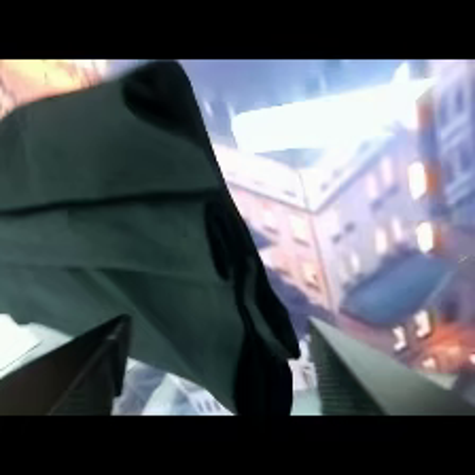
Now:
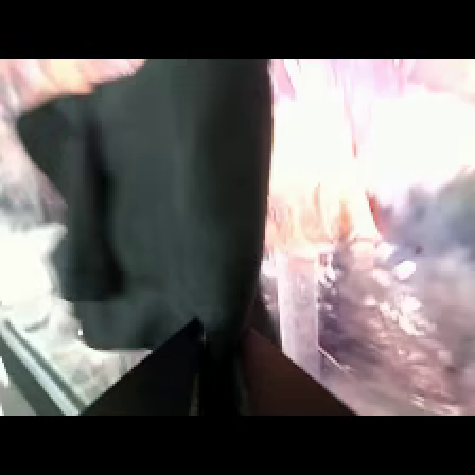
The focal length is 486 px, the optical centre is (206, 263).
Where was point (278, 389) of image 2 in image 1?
on the gripper
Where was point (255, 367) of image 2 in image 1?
on the gripper
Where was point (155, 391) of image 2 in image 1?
on the gripper
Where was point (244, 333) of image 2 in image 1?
on the gripper
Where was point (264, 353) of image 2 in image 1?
on the gripper
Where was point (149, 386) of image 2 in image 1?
on the gripper
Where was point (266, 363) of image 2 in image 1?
on the gripper
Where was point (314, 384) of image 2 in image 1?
on the gripper
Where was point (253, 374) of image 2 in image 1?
on the gripper
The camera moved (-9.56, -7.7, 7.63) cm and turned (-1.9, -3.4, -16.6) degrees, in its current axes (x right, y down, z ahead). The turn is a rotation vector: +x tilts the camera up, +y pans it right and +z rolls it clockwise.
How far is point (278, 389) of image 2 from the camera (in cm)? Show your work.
In image 1: it moves with the camera, so can't triangulate
Depth ≈ 11.0 cm
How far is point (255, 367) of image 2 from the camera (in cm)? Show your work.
In image 1: it moves with the camera, so can't triangulate
Depth ≈ 12.2 cm
